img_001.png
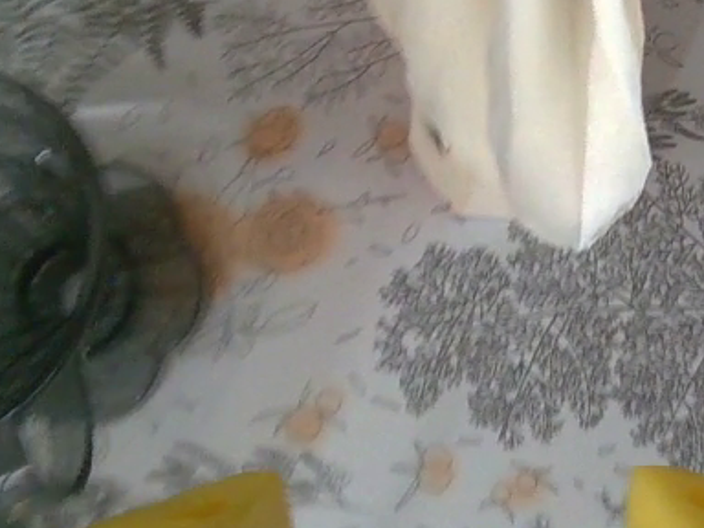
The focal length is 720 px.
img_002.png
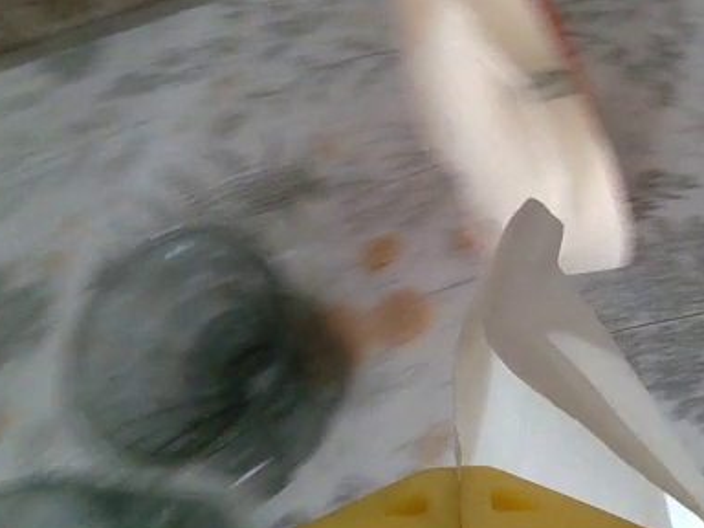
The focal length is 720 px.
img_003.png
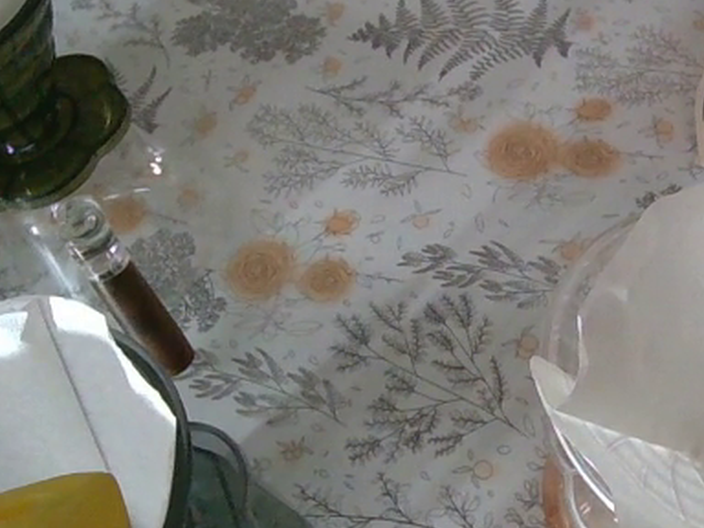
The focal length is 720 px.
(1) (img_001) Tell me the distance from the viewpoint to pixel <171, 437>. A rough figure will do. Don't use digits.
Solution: Twenty-six centimetres
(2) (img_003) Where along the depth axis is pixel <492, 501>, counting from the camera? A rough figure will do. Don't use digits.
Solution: Thirty-four centimetres
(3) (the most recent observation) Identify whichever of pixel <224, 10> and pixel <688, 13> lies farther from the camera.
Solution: Pixel <224, 10>
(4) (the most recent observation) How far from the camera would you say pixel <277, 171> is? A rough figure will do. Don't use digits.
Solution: Forty-six centimetres
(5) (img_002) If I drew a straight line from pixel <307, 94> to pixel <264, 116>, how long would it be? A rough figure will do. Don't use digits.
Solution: Three centimetres
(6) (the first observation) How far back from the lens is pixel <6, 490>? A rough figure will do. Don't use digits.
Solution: Twenty-seven centimetres
